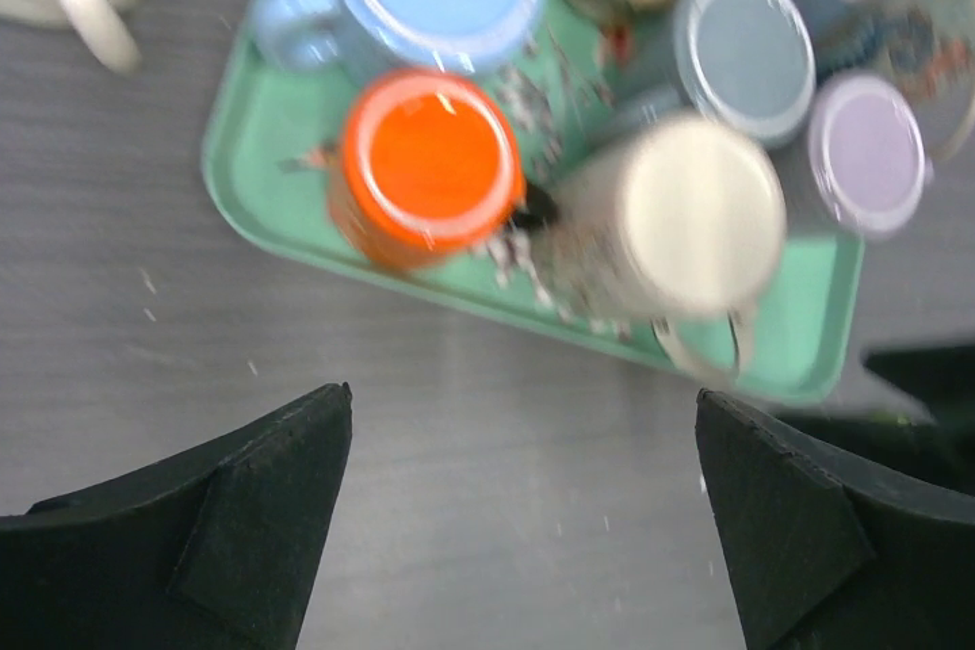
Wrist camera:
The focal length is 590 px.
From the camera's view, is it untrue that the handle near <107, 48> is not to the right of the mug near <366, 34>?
No
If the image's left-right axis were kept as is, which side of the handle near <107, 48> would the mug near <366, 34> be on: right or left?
Right
